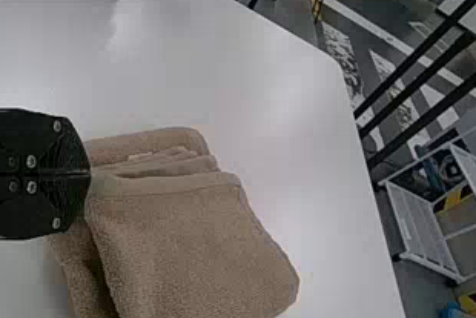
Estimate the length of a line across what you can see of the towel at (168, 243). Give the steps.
Physical size ≈ 17.9 cm
Endpoints: (72, 299), (247, 199)
Apparent size = √((247 - 72)² + (299 - 199)²) = 202 px
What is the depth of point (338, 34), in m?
3.64
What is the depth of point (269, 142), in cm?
48.6
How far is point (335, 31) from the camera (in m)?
3.66
